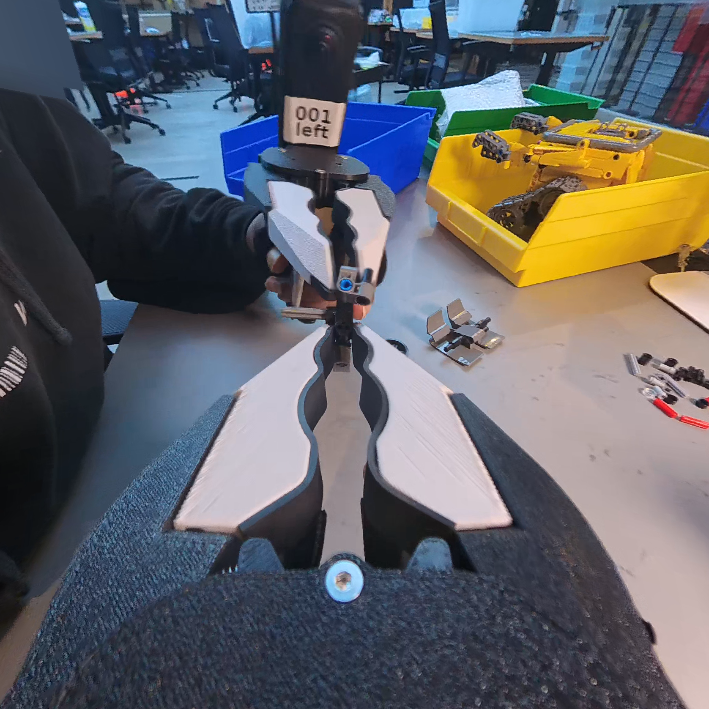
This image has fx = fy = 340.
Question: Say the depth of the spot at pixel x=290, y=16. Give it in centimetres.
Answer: The photo places the spot at pixel x=290, y=16 at a depth of 18.5 centimeters.

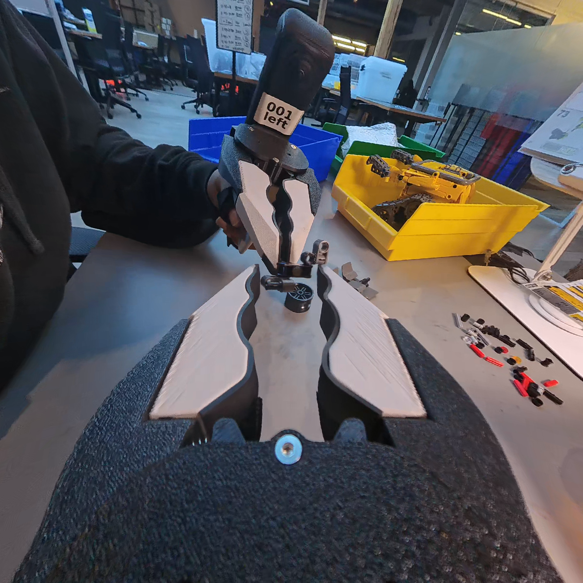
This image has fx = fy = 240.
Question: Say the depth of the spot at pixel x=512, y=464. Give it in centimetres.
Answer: The photo places the spot at pixel x=512, y=464 at a depth of 19.2 centimeters.

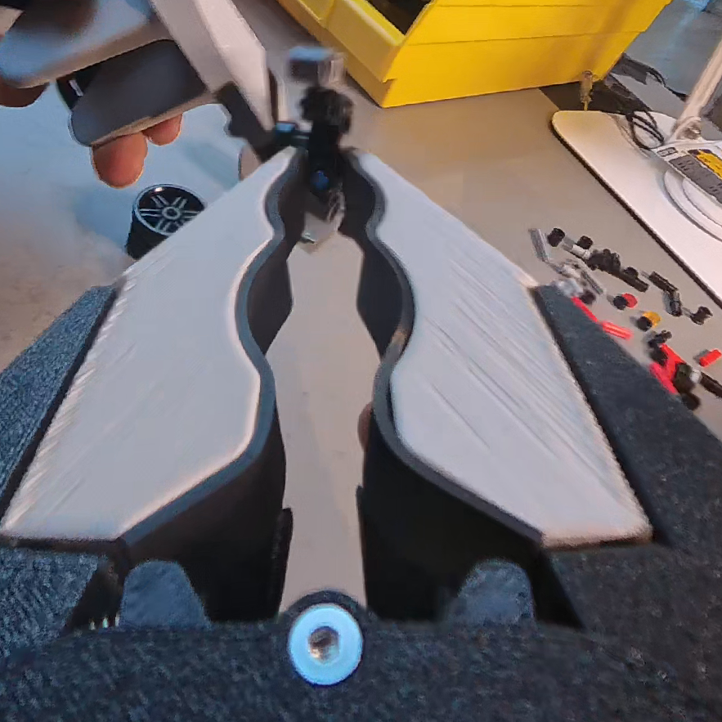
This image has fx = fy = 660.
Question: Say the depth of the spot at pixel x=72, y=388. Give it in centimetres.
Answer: The photo places the spot at pixel x=72, y=388 at a depth of 8.0 centimeters.

